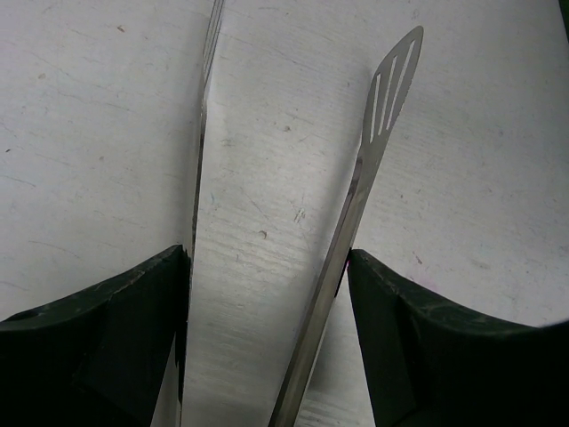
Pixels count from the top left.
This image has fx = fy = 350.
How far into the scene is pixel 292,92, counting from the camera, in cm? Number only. 18.0
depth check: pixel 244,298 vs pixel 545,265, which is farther pixel 545,265
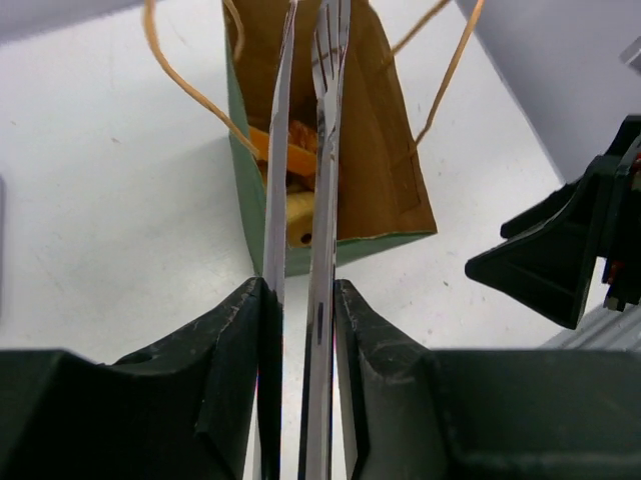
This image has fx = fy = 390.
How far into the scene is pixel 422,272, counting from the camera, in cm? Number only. 56.7
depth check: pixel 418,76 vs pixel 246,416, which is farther pixel 418,76
